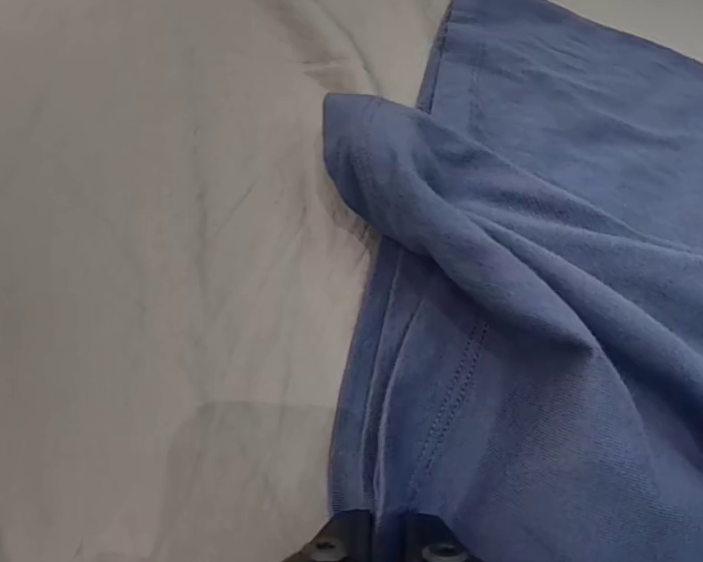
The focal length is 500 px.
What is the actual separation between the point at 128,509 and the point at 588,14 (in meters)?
0.383

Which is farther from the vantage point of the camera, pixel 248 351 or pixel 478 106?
pixel 478 106

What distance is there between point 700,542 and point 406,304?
0.356 ft

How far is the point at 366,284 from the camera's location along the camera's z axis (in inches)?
5.71

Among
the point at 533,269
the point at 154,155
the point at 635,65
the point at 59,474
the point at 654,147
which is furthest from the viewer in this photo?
the point at 635,65

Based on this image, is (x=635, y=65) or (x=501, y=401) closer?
(x=501, y=401)

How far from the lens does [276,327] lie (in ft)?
0.442

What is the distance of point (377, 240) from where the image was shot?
15.4cm

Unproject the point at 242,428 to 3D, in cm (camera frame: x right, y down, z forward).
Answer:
(-2.7, 3.5, 11.8)

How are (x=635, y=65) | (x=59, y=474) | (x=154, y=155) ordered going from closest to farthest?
(x=59, y=474) < (x=154, y=155) < (x=635, y=65)

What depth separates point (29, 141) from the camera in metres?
0.175

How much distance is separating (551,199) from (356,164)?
67 mm

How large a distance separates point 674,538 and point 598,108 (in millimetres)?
190

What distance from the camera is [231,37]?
8.92 inches

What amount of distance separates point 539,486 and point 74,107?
0.723 ft

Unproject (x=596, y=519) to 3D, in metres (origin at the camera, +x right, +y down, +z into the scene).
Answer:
(0.060, 0.059, 0.106)

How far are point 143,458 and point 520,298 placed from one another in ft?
0.349

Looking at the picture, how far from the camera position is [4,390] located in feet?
0.383

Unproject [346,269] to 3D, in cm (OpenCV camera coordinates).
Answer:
(-0.1, -0.3, 14.8)

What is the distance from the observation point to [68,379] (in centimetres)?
12.1

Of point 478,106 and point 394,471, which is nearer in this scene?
point 394,471

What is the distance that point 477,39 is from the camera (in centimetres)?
24.4

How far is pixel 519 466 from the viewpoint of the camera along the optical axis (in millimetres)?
116
